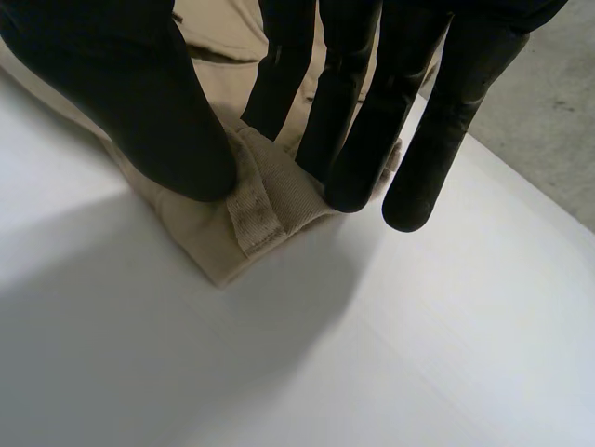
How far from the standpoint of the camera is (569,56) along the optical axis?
504mm

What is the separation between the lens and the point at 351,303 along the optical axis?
0.157 m

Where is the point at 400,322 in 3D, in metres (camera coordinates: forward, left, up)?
(0.164, -0.048, -0.046)

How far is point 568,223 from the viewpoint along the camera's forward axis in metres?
0.516

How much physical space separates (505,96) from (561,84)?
7.0 cm

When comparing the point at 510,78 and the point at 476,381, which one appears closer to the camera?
the point at 476,381

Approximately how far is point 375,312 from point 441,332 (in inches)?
1.53

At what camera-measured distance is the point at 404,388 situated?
0.470 feet

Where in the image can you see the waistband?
(251, 219)

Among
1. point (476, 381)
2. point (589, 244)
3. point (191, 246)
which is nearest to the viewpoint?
point (191, 246)

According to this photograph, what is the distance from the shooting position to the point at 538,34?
51.2 cm

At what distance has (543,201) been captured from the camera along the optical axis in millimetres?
542

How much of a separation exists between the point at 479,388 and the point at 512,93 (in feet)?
1.739

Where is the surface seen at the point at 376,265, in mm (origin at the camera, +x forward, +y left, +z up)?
(181, -40, -22)

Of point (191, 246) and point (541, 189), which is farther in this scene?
point (541, 189)

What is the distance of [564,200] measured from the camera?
569 mm

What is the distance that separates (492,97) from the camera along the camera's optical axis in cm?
56.3

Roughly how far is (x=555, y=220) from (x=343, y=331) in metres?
0.495
